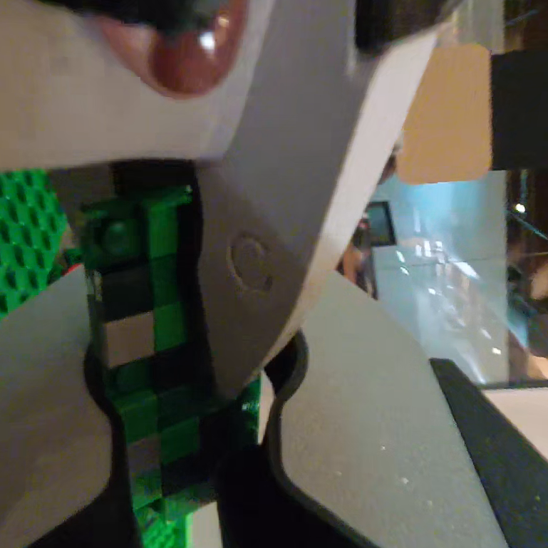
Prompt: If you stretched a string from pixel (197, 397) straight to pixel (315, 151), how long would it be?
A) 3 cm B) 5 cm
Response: B)

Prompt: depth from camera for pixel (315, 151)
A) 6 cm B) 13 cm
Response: A)

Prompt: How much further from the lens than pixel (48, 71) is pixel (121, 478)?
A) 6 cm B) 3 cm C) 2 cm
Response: B)

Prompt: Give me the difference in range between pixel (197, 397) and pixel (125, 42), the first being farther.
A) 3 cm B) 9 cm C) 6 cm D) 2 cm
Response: C)

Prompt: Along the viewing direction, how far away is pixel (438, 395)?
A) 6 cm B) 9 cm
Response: B)

